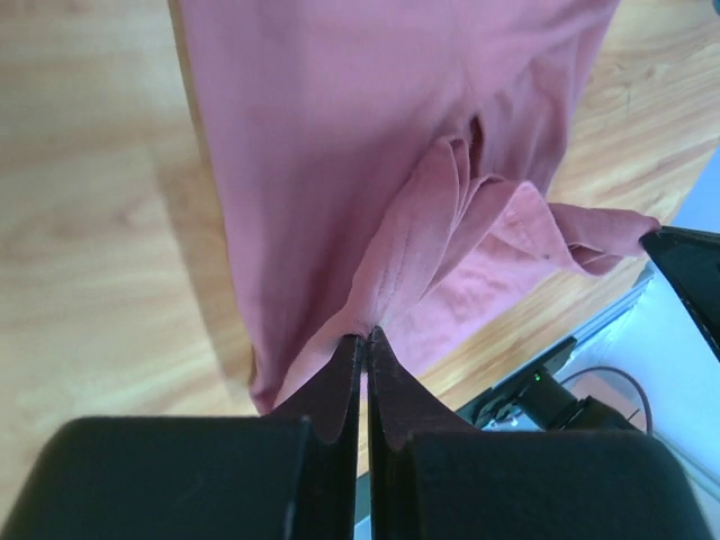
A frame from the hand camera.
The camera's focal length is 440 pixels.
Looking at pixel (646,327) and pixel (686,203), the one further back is pixel (646,327).
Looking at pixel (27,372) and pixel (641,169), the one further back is pixel (641,169).
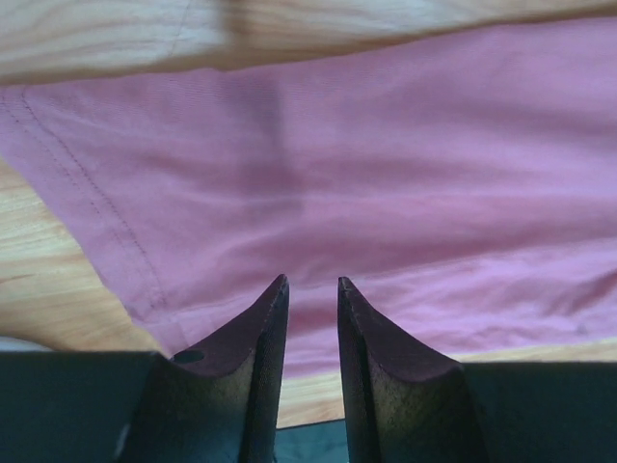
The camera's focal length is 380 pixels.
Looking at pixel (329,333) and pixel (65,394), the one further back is pixel (329,333).
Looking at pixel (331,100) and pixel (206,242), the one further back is pixel (206,242).
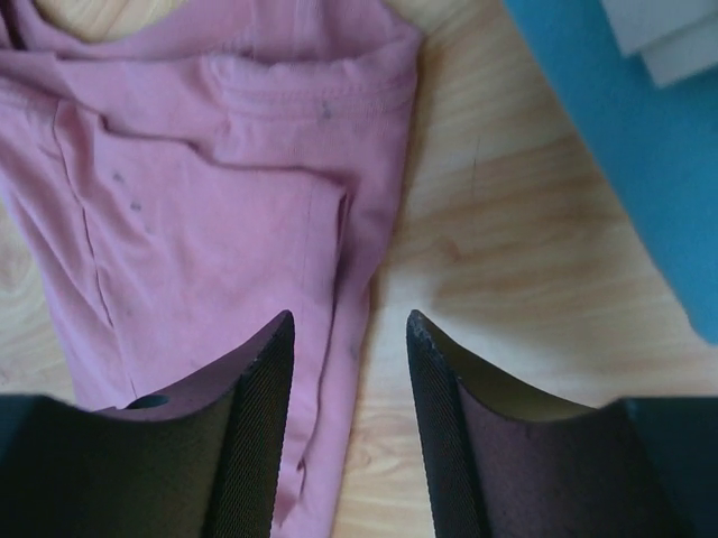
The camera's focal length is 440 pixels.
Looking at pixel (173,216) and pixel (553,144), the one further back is pixel (173,216).
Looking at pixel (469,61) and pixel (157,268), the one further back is pixel (157,268).
